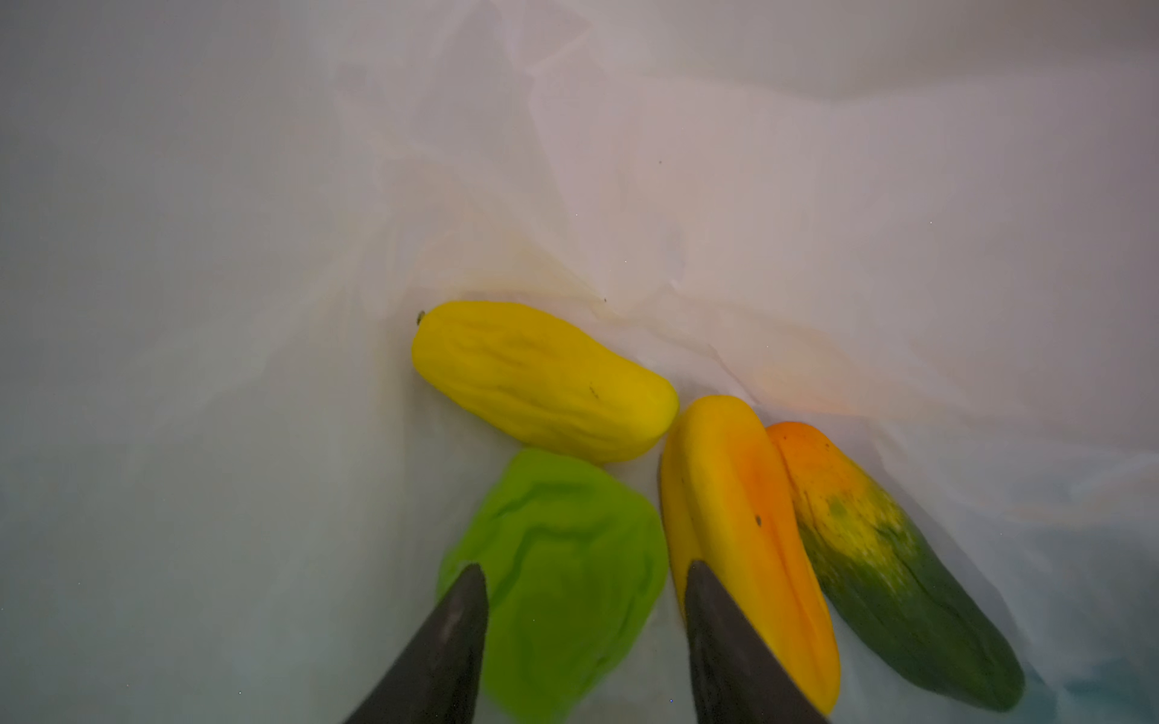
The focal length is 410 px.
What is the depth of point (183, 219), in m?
0.222
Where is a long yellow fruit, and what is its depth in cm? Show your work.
Position in the image: (545, 382)
Endpoints: (427, 313), (653, 445)
Apparent span = sqrt((653 - 427)**2 + (445 - 313)**2) = 262 px
Real span ~ 12.1 cm
Depth = focal length * real span / apparent span = 410 * 12.1 / 262 = 18.9 cm
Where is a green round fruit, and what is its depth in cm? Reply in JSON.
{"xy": [564, 552], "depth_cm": 12.2}
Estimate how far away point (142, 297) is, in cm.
19.4
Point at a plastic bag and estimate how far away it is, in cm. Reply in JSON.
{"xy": [251, 251], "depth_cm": 22.1}
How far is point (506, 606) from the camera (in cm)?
11.4
